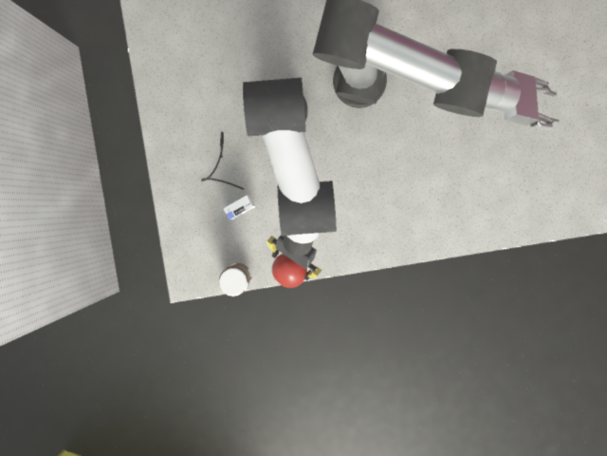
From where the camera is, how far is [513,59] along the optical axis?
2164 millimetres

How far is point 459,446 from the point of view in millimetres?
3136

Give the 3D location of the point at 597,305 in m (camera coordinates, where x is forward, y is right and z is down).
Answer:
(3.121, 1.041, 0.273)

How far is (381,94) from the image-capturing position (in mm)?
2135

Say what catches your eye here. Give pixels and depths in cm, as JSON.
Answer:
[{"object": "jar", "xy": [235, 279], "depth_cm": 202.7}]

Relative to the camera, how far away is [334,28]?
1.587m

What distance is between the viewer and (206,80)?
2.169 m

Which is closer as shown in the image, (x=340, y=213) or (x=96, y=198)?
(x=340, y=213)

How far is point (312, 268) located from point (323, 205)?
231 mm

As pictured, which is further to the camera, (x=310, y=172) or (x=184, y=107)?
(x=184, y=107)

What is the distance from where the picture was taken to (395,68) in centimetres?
164.5

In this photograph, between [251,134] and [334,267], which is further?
[334,267]

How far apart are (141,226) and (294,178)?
1.616 m

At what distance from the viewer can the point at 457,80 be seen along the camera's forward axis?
1.669 meters

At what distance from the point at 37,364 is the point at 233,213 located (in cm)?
140.9

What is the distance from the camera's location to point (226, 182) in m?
2.171

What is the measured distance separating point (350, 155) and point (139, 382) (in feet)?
4.570

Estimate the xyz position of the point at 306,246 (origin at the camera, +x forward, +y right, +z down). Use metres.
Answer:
(1.753, 0.007, 0.037)
